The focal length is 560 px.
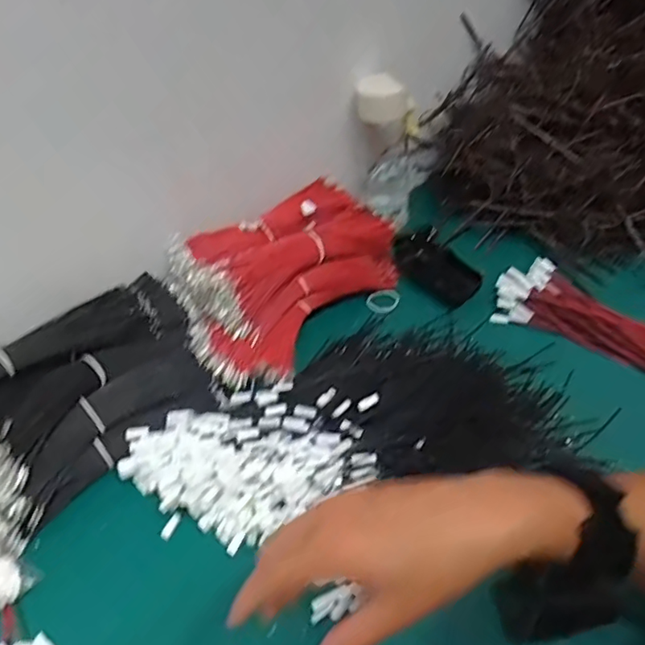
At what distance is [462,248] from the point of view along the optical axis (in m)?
0.732

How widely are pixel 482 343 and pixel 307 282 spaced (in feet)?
0.645

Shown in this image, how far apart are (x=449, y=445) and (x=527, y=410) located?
0.325 feet

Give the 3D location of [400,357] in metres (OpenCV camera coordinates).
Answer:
(0.080, 0.036, 0.580)

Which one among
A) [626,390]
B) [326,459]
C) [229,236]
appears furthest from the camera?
[229,236]

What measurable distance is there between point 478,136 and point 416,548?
555 mm

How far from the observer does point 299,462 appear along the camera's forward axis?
0.467 metres

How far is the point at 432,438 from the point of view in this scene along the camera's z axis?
0.479 meters

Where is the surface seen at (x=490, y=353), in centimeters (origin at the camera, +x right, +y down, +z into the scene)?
(17.5, 3.2, 58.4)

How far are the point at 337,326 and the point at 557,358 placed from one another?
240mm

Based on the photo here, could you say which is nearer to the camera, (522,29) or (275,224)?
(275,224)

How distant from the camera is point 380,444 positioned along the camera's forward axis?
18.31 inches

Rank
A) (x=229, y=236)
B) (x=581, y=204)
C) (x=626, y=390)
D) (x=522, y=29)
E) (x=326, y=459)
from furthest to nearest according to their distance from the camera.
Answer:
(x=522, y=29)
(x=581, y=204)
(x=229, y=236)
(x=626, y=390)
(x=326, y=459)

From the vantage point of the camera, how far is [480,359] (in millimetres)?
578

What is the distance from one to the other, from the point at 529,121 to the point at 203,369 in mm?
470

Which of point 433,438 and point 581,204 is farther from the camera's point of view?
point 581,204

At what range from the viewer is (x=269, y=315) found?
58.6cm

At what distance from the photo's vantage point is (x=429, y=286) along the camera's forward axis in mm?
666

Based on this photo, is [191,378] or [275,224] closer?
[191,378]

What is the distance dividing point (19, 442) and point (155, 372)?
0.423 feet

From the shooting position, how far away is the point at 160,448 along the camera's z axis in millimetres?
502

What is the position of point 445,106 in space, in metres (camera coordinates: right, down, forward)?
(0.158, -0.276, 0.719)

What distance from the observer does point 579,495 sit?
30.8cm
